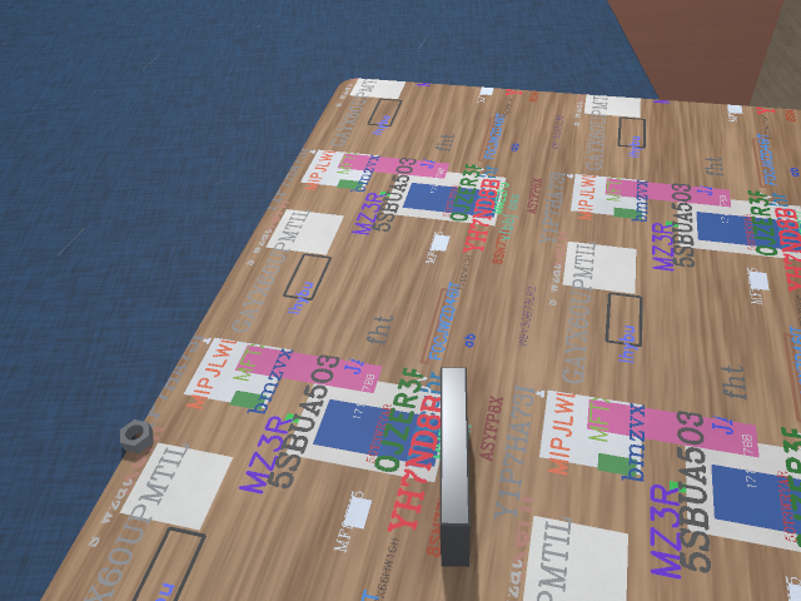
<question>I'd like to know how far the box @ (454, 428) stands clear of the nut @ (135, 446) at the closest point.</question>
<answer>Around 5 inches.</answer>
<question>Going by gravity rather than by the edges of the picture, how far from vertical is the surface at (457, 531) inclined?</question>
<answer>Around 1 deg.</answer>
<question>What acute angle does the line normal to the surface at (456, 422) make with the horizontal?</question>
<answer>Around 90 deg.</answer>
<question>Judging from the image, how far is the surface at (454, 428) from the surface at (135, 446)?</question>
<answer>Around 6 inches.</answer>
